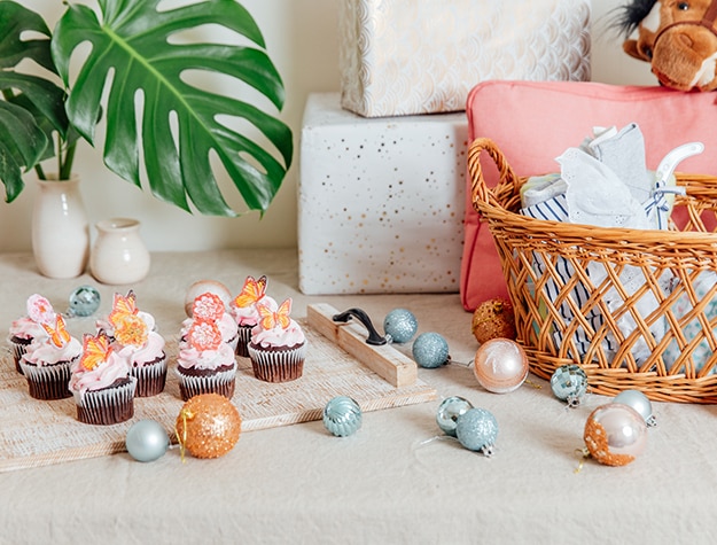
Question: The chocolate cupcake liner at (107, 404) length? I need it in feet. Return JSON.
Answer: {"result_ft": 0.2}

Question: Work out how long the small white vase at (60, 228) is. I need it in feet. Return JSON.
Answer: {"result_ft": 0.5}

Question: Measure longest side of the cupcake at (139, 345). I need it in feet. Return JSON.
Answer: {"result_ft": 0.4}

